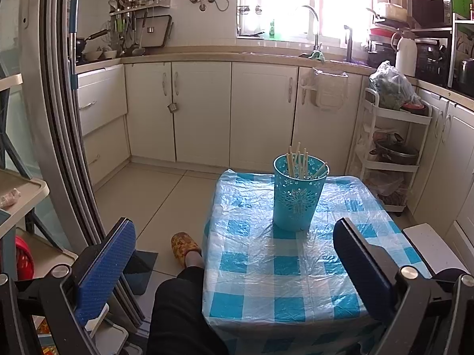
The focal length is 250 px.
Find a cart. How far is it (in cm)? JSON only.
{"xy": [390, 165], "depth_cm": 107.1}
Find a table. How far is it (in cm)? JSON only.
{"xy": [287, 275], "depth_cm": 43.6}
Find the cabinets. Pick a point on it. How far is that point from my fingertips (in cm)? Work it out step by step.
Where the fingertips would meet: pixel (232, 214), depth ≈ 13.1 cm
Cabinets: pixel (218, 115), depth ≈ 143.5 cm
Forward = object depth - fingertip depth = 143.5 - 13.1 = 130.4 cm
Right of the fingertips ≈ -8.4 cm
Down from the fingertips ≈ -24.2 cm
Total distance = √(forward² + right² + down²) = √(130.4² + (-8.4)² + (-24.2)²) = 132.9 cm
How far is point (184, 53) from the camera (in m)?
1.320
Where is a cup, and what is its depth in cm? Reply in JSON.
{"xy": [298, 197], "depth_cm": 50.9}
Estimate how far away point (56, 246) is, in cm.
35.1
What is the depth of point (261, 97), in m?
1.338
